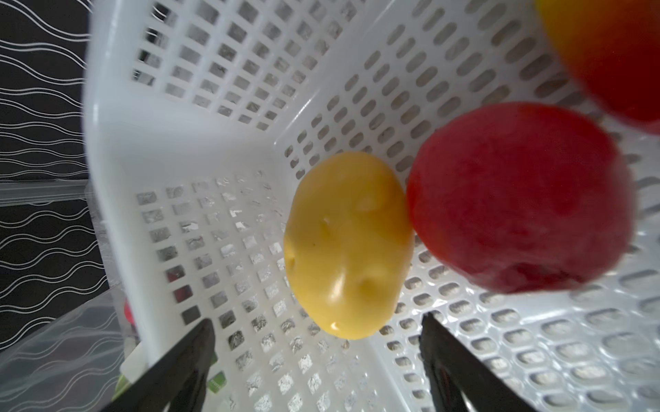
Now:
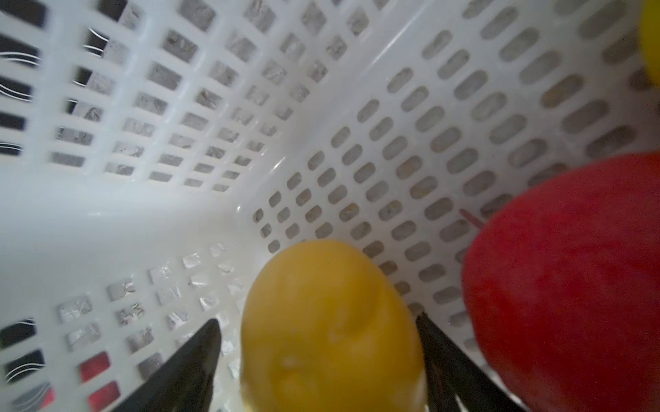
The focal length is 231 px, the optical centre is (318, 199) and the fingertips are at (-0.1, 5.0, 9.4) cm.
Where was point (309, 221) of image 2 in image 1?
[327, 150]
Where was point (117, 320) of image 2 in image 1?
[199, 204]
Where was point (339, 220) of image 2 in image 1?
[349, 146]
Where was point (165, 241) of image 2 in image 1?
[225, 161]
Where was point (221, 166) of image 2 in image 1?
[265, 106]
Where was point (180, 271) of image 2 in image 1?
[235, 183]
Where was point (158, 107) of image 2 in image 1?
[230, 55]
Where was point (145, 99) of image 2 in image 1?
[224, 49]
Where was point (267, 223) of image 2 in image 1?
[296, 156]
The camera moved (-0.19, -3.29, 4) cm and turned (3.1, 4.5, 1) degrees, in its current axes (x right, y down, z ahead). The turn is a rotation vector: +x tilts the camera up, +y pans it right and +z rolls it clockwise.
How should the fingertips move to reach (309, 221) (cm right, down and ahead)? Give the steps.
Same point in image 1: (327, 150)
Lens distortion: small, but non-square pixels can throw off triangulation
Depth by eye ≈ 11.7 cm
Right of the camera = (x − centre x) × depth ÷ focal length = (309 − 318) × 11.7 ÷ 231 = -0.5 cm
Down from the camera = (y − centre y) × depth ÷ focal length = (221 − 199) × 11.7 ÷ 231 = 1.1 cm
Offset = (right, down, depth) − fingertips = (-0.5, 1.1, 11.7) − (-0.1, 5.0, 9.4) = (-0.4, -3.9, 2.3) cm
Between the fingers? no
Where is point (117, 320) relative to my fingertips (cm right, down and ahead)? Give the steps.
Same point in image 1: (199, 204)
Lens distortion: small
With the camera's turn undone = (199, 204) rotated by (-3.1, -4.5, -1) degrees = (175, 219)
Shift in y = 219 − 320 = -101 px
Pixels from centre = 219 − 199 = 20 px
Depth = (focal length × move down − pixels from centre × move ahead) ÷ shift = (231 × (-3.29) − 20 × 4) ÷ (-101) = (-759.99 − 80) ÷ (-101) = -839.99 ÷ (-101) = 8.3 cm
Right of the camera ≈ -7.3 cm
Down from the camera ≈ 4.1 cm
Offset = (right, down, depth) − fingertips = (-7.3, 4.1, 8.3) − (-0.1, 5.0, 9.4) = (-7.2, -0.9, -1.1) cm
Between the fingers? no
